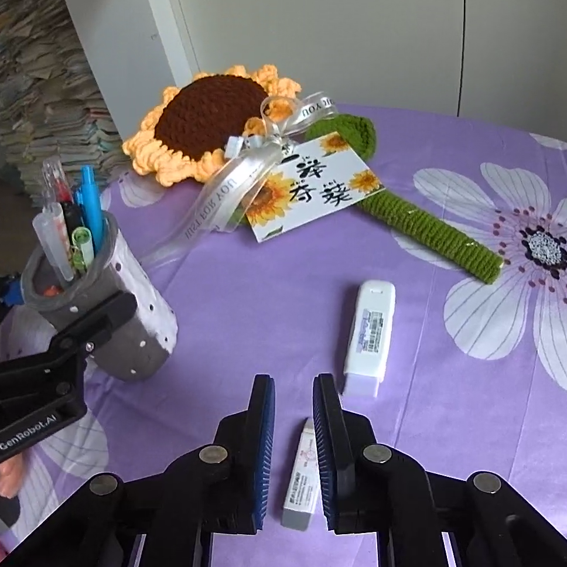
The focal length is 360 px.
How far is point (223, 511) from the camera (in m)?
0.065
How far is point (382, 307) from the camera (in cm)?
22.1
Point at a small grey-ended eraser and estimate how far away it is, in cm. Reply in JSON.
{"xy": [302, 475], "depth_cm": 18.2}
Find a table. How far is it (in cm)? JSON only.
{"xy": [472, 417], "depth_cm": 18.6}
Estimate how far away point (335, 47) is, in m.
0.534
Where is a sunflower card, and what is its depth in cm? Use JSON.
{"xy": [313, 188], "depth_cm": 28.5}
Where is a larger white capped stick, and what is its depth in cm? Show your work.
Pixel: (368, 335)
Edge pixels: (350, 335), (390, 342)
Apparent span = √((390 − 350)² + (342 − 335)²) = 41 px
Real span ≈ 2.5 cm
Distance from the camera = focal length × real span ÷ apparent span = 360 × 2.5 ÷ 41 = 22.0 cm
